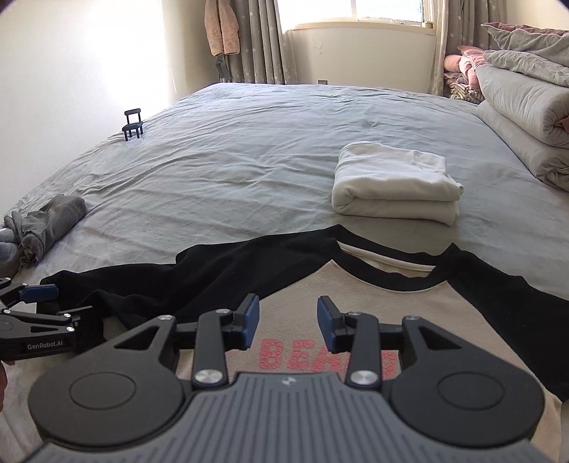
1. Does the camera see the folded white garment at 395,183 from a shorter distance than the small black chair-shaped stand at 133,125?
yep
2. which is nearer, the spot at 256,144 or the spot at 140,296
Answer in a sentence.
The spot at 140,296 is nearer the lens.
3. The spot at 305,213 and the spot at 269,431: which of them is farther from the lens? Answer in a sentence.
The spot at 305,213 is deeper.
4. How far does the camera sit from the spot at 233,339? Answer in a sentence.
The spot at 233,339 sits about 92 mm away.
5. How far back from the lens is the spot at 366,251? Answer in a sentence.
The spot at 366,251 sits about 279 mm away.
